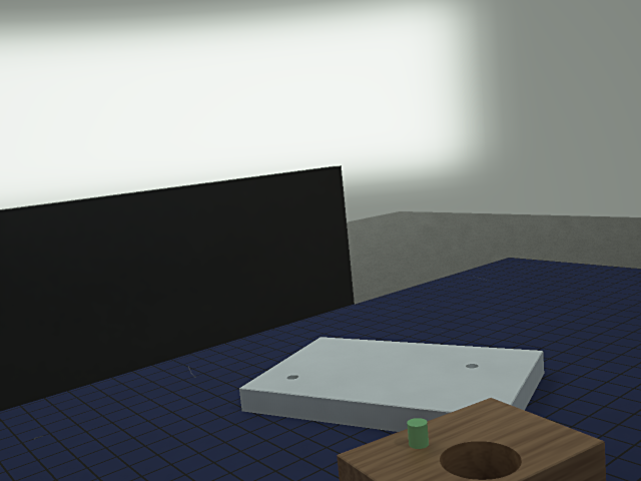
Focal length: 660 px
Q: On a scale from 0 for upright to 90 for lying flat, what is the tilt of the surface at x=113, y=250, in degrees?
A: 0°
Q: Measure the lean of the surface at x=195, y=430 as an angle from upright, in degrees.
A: 90°
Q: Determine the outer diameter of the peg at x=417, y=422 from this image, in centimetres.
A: 0.8 centimetres
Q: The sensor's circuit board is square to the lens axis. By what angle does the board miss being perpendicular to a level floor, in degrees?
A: 8°
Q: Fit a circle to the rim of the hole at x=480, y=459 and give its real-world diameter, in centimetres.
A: 3.2 centimetres
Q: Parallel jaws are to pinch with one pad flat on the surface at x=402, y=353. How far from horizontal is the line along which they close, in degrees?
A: 90°
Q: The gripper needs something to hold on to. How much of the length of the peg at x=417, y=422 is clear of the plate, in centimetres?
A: 1.0 centimetres
